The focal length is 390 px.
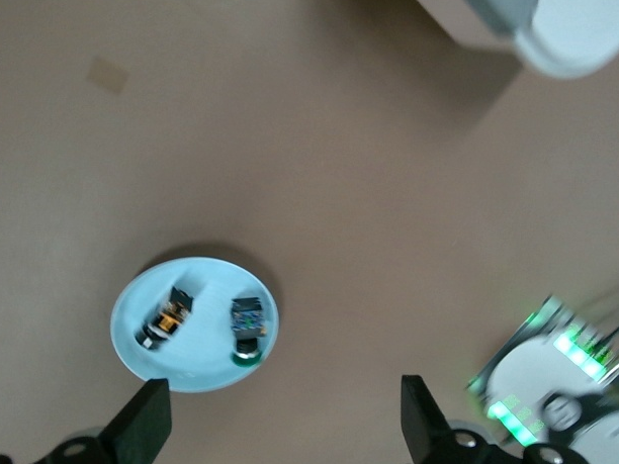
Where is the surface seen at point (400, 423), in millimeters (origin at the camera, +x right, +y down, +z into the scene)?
(147, 311, 629)

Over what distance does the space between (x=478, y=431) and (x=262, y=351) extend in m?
0.456

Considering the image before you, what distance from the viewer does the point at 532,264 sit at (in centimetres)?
56.2

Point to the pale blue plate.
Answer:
(139, 364)

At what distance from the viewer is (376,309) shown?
52.8 centimetres

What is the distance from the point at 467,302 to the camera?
56.2cm

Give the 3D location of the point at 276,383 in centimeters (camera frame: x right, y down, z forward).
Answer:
(-4.5, 21.0, 53.9)

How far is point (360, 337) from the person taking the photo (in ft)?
1.772

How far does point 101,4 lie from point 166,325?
309mm

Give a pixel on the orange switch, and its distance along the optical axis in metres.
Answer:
(166, 318), 0.423 metres

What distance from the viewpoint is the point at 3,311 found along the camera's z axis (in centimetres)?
41.6

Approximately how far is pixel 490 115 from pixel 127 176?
407mm

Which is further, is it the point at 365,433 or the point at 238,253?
the point at 365,433

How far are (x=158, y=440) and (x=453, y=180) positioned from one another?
433 millimetres

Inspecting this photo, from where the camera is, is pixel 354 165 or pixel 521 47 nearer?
pixel 521 47

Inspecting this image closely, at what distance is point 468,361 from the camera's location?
610 millimetres

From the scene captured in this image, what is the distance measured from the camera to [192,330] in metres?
0.474

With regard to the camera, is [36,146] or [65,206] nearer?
[36,146]

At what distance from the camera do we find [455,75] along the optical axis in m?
0.428
